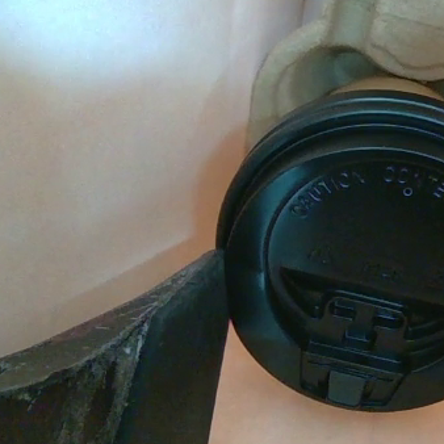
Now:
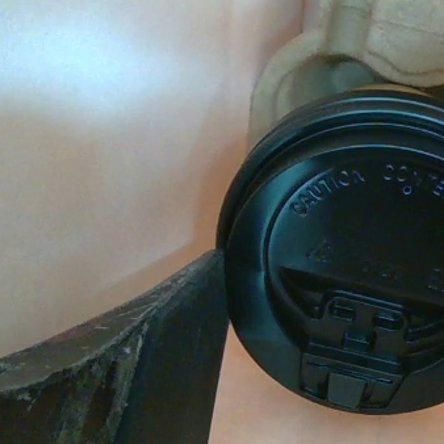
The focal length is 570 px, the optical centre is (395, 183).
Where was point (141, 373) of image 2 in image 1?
on the gripper
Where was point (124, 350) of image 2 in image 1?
on the gripper
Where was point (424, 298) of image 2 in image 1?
moved
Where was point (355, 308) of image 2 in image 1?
moved
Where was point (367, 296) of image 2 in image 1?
moved
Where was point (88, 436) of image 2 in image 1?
on the gripper
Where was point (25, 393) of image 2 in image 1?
on the gripper
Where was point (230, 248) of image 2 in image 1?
on the gripper
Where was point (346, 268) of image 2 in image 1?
moved
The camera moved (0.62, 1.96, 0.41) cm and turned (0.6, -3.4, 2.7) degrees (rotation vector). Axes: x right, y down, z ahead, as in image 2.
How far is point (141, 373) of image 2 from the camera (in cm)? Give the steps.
Same point in image 1: it moves with the camera, so can't triangulate
Estimated depth ≈ 8.8 cm
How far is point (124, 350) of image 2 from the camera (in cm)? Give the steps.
Same point in image 1: it moves with the camera, so can't triangulate
Estimated depth ≈ 8.4 cm
